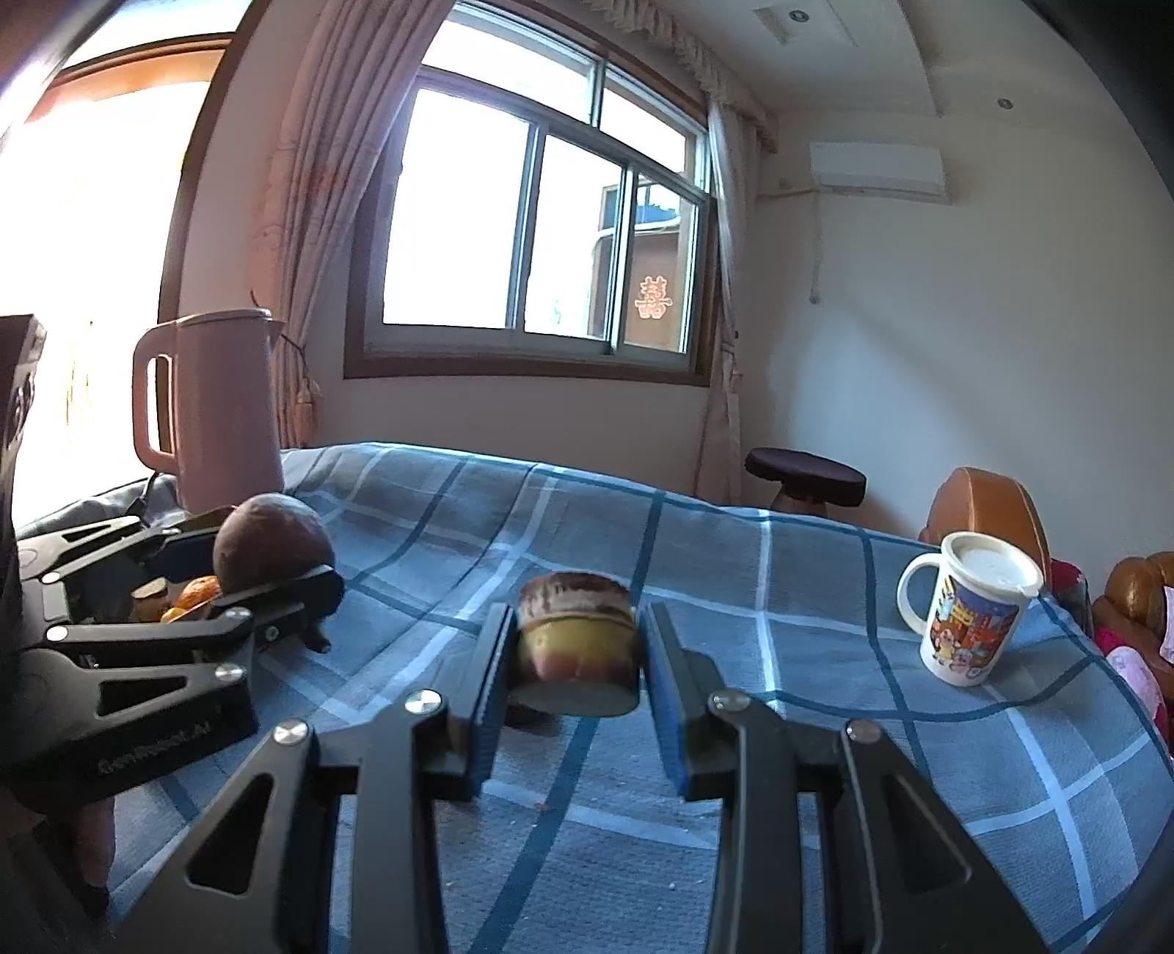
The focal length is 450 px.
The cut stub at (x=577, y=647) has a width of 0.03 m.
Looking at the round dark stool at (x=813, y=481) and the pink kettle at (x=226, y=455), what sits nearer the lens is the pink kettle.
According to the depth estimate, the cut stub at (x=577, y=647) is 0.10 m from the camera.
